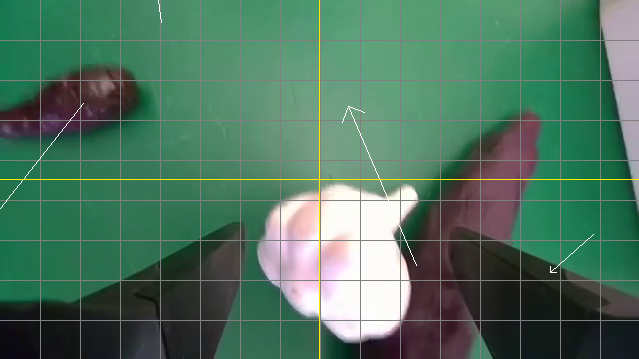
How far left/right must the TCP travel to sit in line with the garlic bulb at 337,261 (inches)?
0.2 in left
